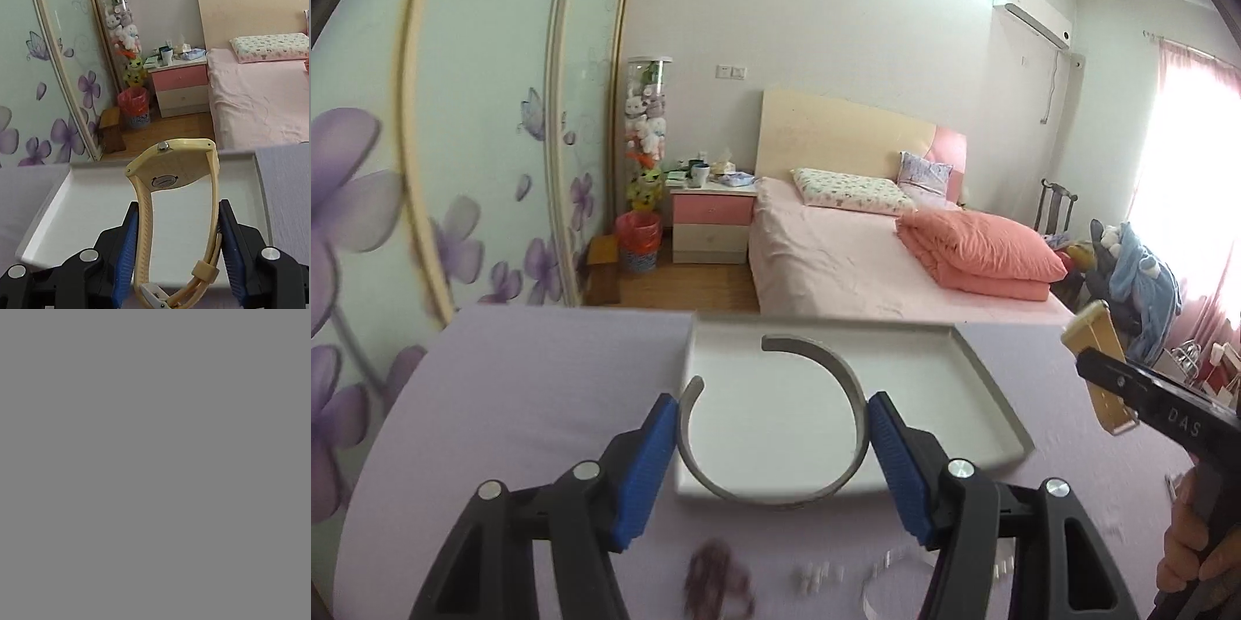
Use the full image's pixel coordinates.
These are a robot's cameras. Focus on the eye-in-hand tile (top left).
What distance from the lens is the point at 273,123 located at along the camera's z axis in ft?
3.162

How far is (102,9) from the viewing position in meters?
1.882

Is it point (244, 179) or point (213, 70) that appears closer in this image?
point (244, 179)

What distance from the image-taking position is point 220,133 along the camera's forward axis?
3.663ft

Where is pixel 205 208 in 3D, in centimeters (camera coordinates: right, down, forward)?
(6.8, 7.4, 32.8)

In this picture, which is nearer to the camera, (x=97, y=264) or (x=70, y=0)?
(x=97, y=264)

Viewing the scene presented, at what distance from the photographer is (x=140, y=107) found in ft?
6.405

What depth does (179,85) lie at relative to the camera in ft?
6.294

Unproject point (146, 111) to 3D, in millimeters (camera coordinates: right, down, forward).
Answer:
(-63, -352, 2008)

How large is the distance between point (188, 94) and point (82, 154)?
95.8cm

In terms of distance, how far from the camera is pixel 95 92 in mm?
1892

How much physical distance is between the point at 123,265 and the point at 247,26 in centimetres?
218.3

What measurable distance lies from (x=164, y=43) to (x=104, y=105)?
0.770m

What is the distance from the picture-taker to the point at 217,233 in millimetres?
102

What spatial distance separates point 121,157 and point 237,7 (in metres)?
1.541

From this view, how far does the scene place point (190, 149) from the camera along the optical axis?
114 millimetres

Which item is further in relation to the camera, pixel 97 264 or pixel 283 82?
pixel 283 82
